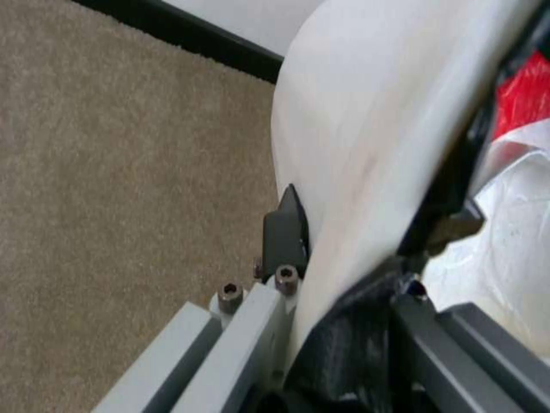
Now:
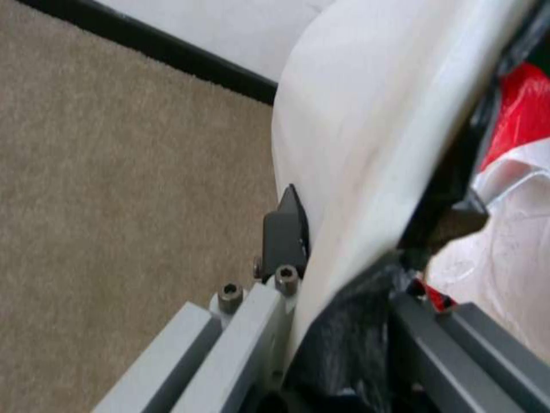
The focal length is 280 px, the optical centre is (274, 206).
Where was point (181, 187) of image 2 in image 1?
[162, 187]
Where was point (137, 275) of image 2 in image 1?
[104, 300]
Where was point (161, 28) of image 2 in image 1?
out of view
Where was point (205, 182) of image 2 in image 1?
[192, 180]
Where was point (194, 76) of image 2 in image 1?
[179, 47]
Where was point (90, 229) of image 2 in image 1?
[44, 244]
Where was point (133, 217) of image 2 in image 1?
[101, 227]
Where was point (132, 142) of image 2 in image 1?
[100, 131]
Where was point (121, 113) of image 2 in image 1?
[85, 95]
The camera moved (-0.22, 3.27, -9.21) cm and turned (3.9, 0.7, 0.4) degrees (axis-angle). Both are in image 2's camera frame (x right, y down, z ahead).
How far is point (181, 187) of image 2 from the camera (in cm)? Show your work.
Same point in image 1: (162, 187)
Lens distortion: small
Without the rotation = (162, 187) rotated by (-3.9, -0.7, -0.4) degrees = (158, 207)
Parallax in x = 158 - 181 = -23 px
Pixels from centre = 158 - 274 = -116 px
Depth = (focal length * move right - pixels from centre * move ahead) / parallax = (280 * (-0.22) - (-116) * (-9.21)) / (-23) = (-61.6 - 1068.36) / (-23) = -1129.96 / (-23) = 49.1 cm
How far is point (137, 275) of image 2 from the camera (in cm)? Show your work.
Same point in image 1: (104, 300)
Lens distortion: small, but non-square pixels can throw off triangulation
Depth by eye: about 42.0 cm
